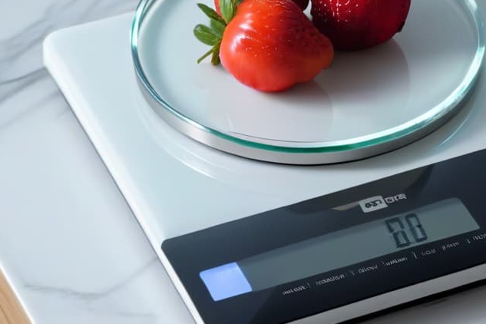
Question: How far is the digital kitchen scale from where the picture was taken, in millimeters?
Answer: 573 millimeters.

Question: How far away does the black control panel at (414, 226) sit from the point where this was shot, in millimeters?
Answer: 568 millimeters.

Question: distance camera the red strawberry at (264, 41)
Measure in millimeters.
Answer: 591 millimeters.

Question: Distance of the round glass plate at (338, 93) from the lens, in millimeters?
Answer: 611 millimeters.

